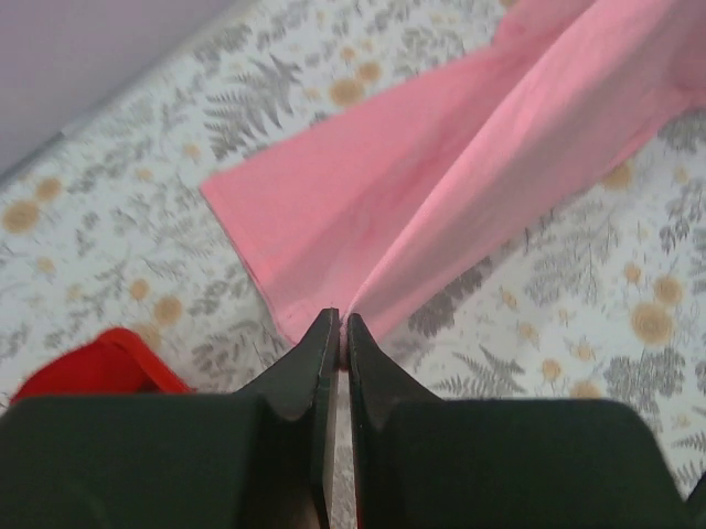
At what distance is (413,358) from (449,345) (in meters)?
0.038

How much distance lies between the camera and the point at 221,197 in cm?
47.0

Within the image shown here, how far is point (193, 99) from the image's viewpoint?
509mm

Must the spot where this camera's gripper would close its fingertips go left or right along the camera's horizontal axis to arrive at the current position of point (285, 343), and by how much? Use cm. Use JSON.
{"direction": "left", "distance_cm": 5.6}

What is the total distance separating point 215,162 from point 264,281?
0.152m

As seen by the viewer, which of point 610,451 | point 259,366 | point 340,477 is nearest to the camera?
point 610,451

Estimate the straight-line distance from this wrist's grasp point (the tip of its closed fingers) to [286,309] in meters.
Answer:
0.290

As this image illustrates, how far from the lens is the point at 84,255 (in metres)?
0.450

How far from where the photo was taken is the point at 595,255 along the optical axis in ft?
1.476

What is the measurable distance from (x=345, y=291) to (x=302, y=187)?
12.6cm

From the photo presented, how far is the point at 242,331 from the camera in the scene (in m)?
0.426

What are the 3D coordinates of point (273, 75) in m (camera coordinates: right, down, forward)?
(-0.086, -0.233, 0.519)

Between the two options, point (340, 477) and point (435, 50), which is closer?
point (340, 477)

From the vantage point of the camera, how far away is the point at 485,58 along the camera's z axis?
0.522 meters

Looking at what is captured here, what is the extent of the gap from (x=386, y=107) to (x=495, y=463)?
51.6 centimetres

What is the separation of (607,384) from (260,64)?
517 mm

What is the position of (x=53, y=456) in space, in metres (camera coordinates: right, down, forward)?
(-0.021, 0.014, 0.031)

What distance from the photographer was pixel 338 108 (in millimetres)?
504

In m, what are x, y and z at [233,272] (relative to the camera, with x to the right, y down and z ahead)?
(-0.114, 0.004, 0.444)

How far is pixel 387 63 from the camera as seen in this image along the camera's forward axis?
0.524 metres

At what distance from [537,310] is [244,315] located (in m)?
0.294

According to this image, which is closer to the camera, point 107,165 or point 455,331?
point 455,331

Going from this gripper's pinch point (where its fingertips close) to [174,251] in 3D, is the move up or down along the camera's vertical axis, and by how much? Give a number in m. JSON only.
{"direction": "up", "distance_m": 0.035}

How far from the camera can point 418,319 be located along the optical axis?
430mm

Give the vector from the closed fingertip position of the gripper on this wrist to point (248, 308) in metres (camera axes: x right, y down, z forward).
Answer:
(-0.094, 0.022, 0.284)

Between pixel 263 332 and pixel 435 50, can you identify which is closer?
pixel 263 332

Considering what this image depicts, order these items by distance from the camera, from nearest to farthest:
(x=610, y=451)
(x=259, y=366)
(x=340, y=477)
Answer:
1. (x=610, y=451)
2. (x=340, y=477)
3. (x=259, y=366)
